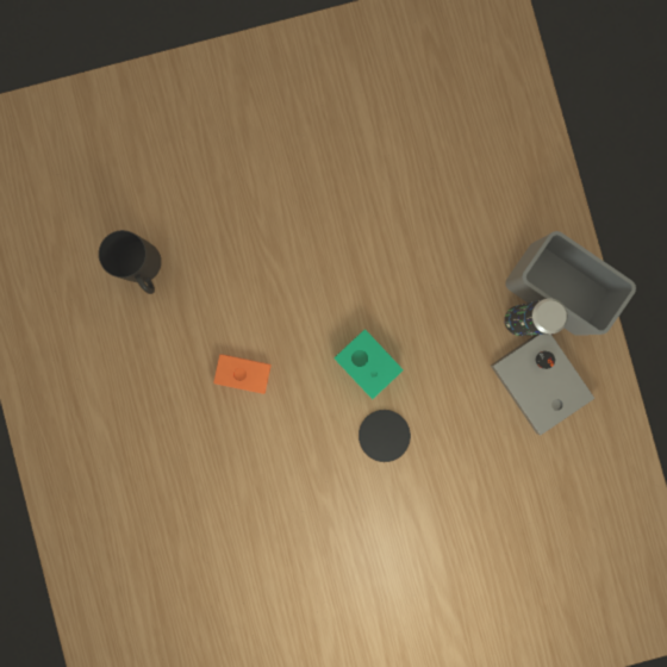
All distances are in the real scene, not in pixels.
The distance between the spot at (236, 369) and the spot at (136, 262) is 0.26 metres.
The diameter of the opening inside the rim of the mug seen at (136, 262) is 0.07 metres.
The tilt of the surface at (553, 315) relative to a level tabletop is 0°.
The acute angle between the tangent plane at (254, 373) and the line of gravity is 90°.
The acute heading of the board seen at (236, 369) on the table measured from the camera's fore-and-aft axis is 79°.
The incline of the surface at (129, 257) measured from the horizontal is 0°.
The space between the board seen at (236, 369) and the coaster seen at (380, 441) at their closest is 0.17 metres.
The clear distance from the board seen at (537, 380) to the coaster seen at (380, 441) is 0.18 metres.
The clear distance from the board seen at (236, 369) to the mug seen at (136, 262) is 0.15 metres.
